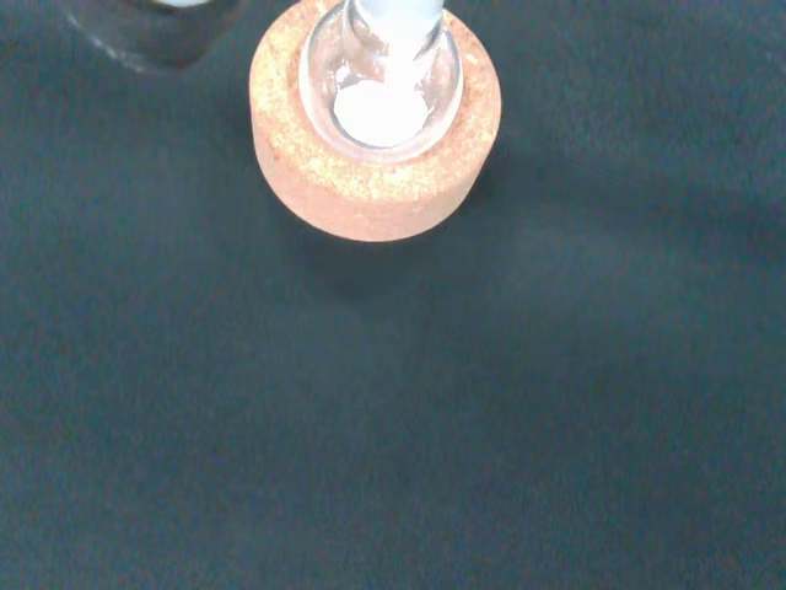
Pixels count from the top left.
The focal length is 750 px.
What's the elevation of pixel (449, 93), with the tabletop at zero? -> 35 mm
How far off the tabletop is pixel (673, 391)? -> 0 mm
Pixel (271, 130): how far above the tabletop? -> 29 mm
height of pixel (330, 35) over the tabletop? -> 47 mm
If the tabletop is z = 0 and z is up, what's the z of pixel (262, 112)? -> 30 mm
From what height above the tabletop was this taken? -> 228 mm
